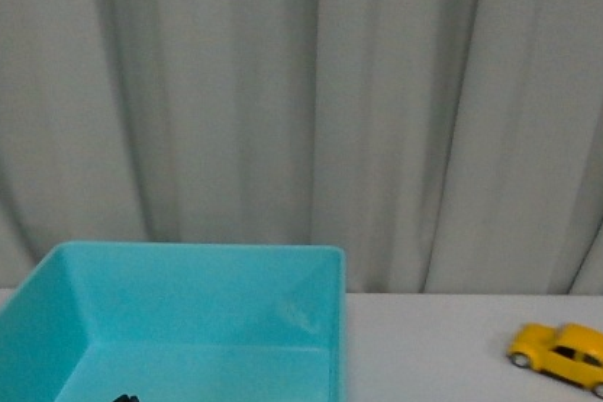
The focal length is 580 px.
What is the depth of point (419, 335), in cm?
54.7
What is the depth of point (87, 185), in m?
0.533
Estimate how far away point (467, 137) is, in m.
0.500
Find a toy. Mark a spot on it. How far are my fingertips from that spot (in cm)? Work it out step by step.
Where the fingertips would meet: at (364, 400), depth ≈ 10.2 cm
Toy: at (573, 357), depth ≈ 48.0 cm
Ahead = object depth − fingertip depth = 48.0 − 10.2 = 37.8 cm
Right of the fingertips ≈ 20.7 cm
Down from the fingertips ≈ 4.5 cm
Total distance = √(ahead² + right² + down²) = √(37.8² + 20.7² + 4.5²) = 43.3 cm
